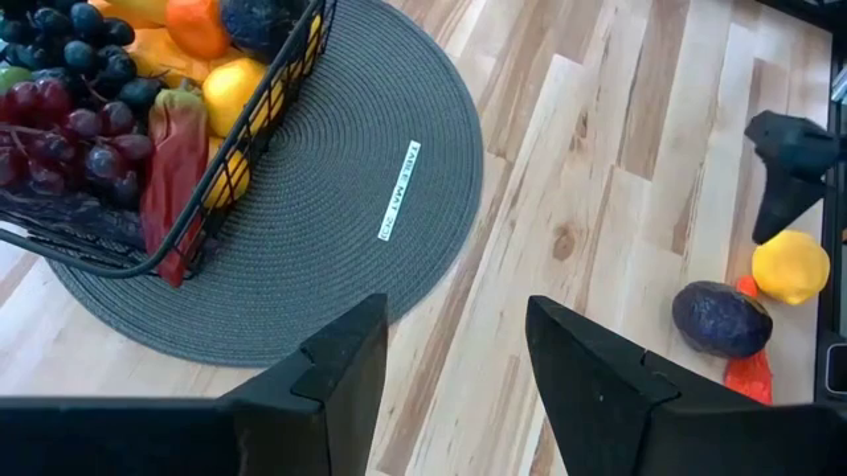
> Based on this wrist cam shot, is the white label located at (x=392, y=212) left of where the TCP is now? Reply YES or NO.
YES
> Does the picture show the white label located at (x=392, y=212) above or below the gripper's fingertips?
In the picture, the white label located at (x=392, y=212) is above the gripper's fingertips.
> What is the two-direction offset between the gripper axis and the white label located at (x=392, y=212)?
Move 39 millimetres to the left and 43 millimetres down.
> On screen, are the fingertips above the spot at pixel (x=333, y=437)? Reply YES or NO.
YES.
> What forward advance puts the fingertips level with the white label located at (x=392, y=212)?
249 millimetres along the approach axis.
